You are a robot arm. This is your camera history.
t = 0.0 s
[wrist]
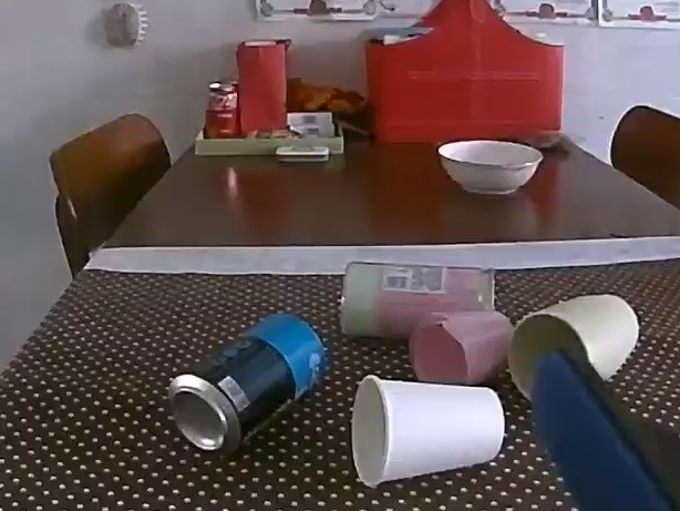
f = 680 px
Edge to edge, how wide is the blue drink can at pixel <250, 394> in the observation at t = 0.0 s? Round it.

6 cm

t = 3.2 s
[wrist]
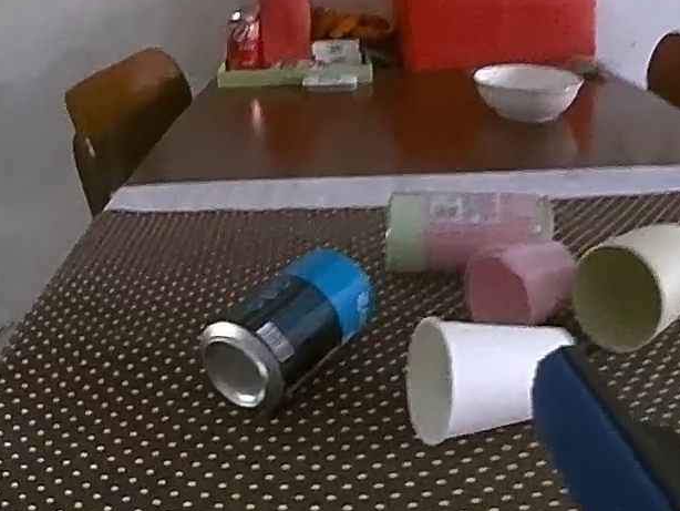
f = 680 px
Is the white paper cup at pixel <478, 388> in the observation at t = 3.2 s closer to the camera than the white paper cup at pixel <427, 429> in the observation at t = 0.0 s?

Yep

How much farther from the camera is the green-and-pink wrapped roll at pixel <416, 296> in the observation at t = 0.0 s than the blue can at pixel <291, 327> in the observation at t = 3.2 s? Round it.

17 cm

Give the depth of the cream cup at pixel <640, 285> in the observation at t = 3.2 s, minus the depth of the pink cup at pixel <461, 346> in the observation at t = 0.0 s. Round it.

-8 cm

